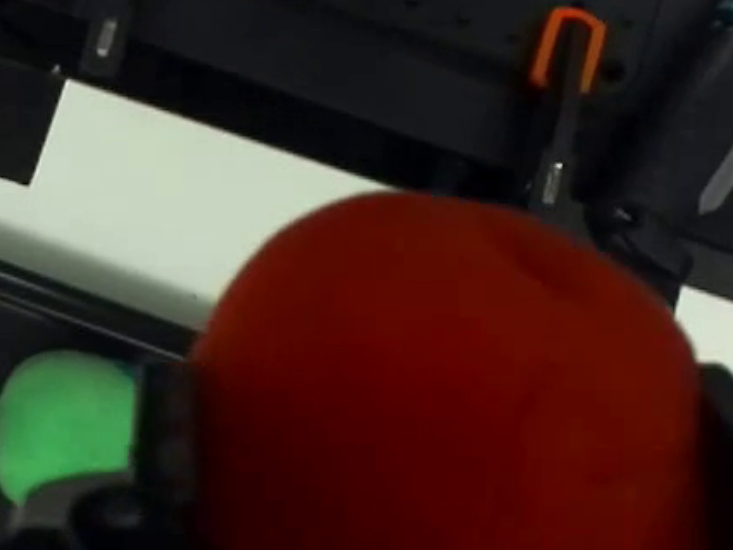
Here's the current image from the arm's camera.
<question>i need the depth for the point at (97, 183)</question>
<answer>around 21.6 inches</answer>
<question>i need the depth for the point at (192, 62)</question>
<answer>around 23.8 inches</answer>
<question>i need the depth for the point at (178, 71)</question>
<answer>around 24.1 inches</answer>
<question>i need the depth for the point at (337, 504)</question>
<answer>around 5.5 inches</answer>
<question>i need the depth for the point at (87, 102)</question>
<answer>around 21.6 inches</answer>
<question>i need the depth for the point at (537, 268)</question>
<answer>around 6.3 inches</answer>
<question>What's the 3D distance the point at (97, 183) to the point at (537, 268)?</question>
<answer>around 16.3 inches</answer>
